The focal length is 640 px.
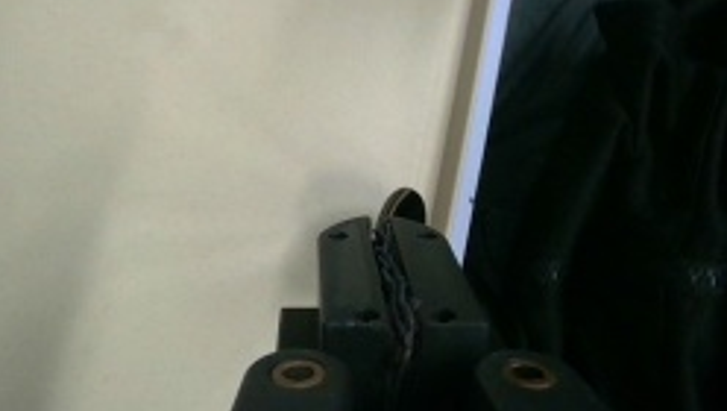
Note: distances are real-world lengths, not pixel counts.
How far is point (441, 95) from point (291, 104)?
6.9cm

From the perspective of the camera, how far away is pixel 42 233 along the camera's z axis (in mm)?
219

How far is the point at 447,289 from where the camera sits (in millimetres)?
89

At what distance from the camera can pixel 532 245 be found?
1.024 feet

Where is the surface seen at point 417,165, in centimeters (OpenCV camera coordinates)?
(2.3, -1.7, 27.9)

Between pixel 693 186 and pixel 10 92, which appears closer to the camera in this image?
pixel 10 92

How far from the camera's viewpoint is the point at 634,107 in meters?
0.309

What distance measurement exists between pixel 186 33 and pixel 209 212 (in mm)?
72

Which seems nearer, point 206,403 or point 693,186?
point 206,403

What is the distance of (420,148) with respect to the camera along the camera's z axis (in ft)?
0.922

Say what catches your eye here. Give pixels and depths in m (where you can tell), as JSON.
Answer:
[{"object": "tray", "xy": [60, 165], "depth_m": 0.225}, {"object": "thin handle", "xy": [411, 201]}]

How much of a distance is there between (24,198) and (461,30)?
0.650 ft

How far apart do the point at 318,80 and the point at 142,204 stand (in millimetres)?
89

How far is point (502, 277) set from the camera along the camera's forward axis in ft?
1.060

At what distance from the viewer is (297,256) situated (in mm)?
253

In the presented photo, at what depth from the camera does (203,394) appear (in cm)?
23.0

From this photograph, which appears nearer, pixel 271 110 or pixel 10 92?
pixel 10 92

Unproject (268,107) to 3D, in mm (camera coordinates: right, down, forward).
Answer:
(-39, -40, 259)
